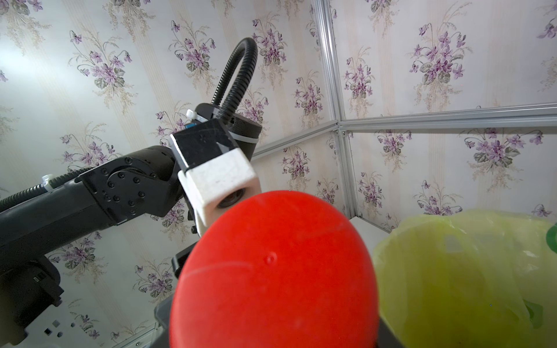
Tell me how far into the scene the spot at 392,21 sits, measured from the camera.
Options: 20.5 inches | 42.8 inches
20.5 inches
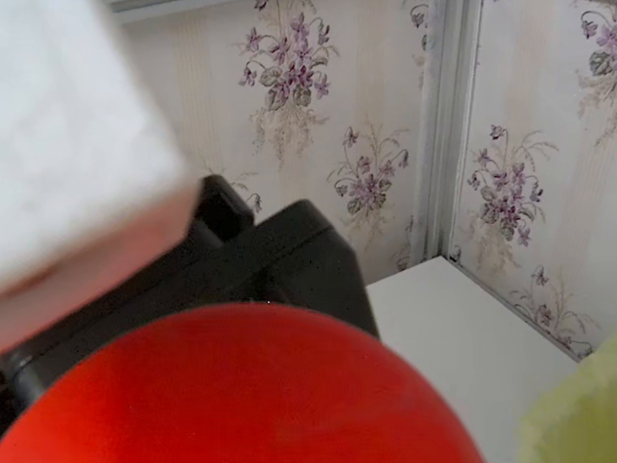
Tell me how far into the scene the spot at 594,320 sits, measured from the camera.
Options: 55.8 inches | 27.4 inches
27.4 inches
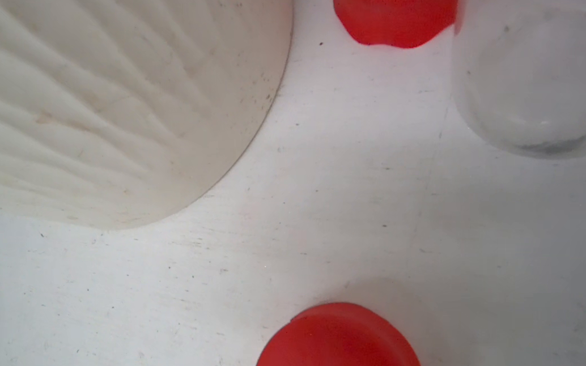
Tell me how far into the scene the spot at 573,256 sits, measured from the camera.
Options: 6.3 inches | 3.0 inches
6.3 inches
